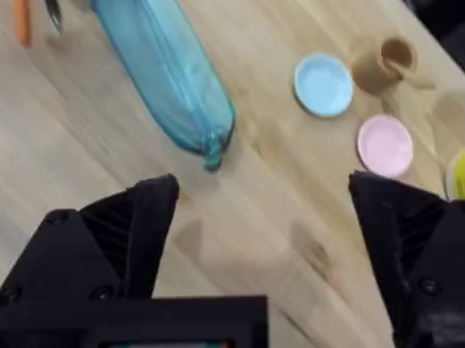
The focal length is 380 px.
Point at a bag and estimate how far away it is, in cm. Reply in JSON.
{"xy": [148, 28], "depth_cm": 34.3}
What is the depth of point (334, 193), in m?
0.463
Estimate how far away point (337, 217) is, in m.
0.459
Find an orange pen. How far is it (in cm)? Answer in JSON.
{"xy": [22, 23], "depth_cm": 39.3}
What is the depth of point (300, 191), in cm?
45.2
